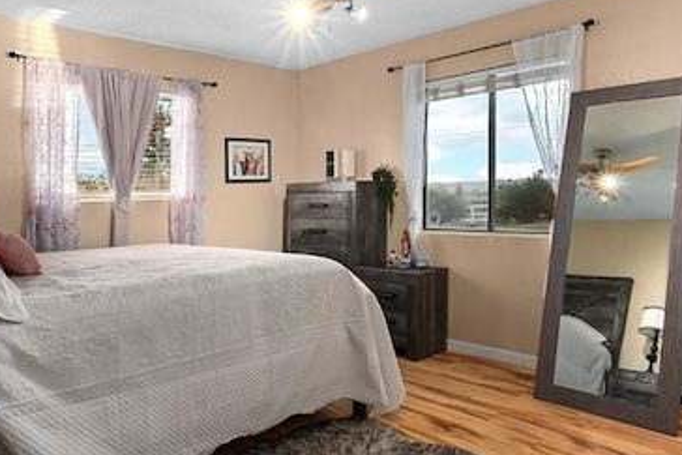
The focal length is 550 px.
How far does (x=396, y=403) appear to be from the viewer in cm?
313

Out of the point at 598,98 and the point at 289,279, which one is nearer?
the point at 289,279

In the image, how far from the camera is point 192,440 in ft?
7.76

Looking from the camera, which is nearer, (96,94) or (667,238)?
(667,238)

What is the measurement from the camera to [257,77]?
5275 millimetres

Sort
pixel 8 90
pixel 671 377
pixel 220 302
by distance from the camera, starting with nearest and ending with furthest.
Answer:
pixel 220 302 → pixel 671 377 → pixel 8 90

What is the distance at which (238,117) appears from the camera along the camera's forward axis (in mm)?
5136

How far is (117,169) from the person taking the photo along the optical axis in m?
4.31

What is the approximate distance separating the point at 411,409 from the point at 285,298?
1085mm

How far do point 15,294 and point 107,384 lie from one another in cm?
48

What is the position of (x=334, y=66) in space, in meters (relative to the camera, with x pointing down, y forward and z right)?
(-1.57, 5.20, -0.07)

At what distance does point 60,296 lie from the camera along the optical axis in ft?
6.91

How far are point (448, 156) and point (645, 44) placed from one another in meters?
1.58

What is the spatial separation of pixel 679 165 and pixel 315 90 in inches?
131

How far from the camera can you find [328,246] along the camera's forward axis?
4678 millimetres

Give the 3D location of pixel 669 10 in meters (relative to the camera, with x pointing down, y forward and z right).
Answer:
(-1.30, 3.21, 1.96)

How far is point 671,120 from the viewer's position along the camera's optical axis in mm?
3175

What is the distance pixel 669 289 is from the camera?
3.09 meters

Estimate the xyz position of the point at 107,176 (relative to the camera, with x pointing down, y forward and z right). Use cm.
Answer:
(-41, 430, -186)

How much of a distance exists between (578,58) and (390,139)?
5.49ft

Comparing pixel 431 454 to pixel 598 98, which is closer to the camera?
pixel 431 454

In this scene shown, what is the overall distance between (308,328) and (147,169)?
252 centimetres

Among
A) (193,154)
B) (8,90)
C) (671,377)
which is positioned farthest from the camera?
(193,154)
